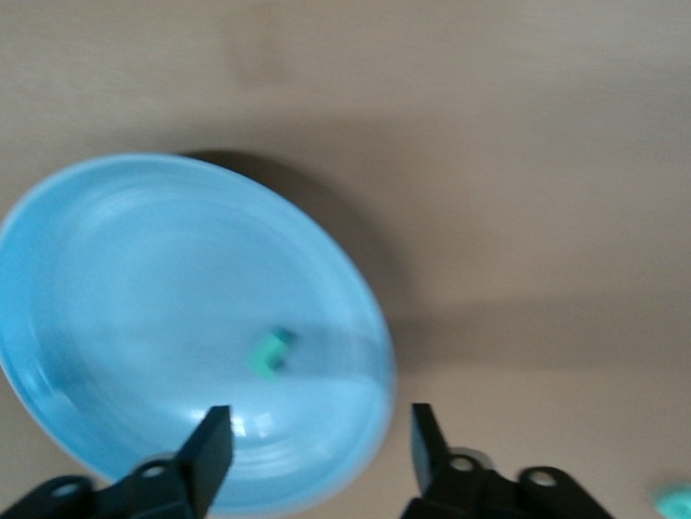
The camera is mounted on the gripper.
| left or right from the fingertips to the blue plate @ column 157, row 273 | left |
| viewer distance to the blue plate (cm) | 21 |
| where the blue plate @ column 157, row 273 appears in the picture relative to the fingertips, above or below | above |
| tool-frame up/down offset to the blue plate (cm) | up: 5 |
